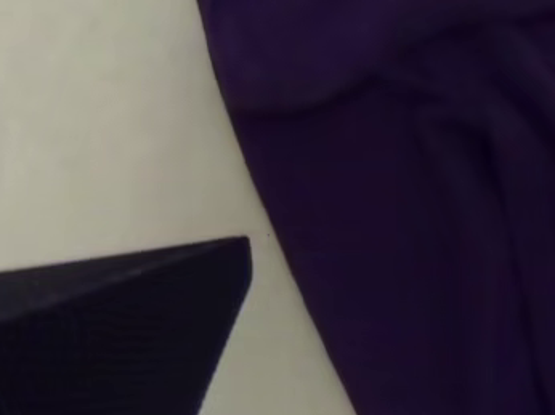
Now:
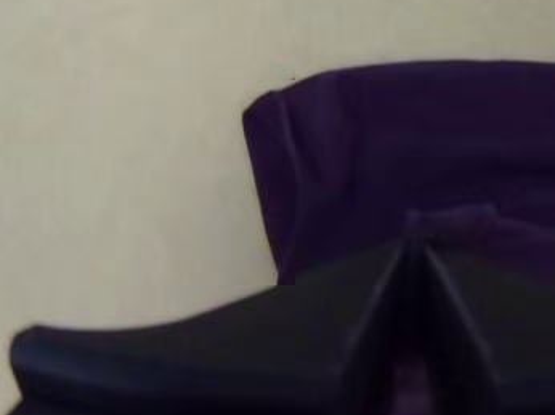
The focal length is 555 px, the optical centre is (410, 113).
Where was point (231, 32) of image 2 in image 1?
out of view
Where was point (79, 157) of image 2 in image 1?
out of view
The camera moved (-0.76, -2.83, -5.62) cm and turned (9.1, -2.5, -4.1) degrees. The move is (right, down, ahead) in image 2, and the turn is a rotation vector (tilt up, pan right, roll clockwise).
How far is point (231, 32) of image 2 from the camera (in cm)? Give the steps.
Same point in image 1: out of view, so can't triangulate
Estimated depth ~ 27.3 cm
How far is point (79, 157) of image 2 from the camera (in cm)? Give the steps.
Same point in image 1: out of view, so can't triangulate
Estimated depth ~ 23.4 cm
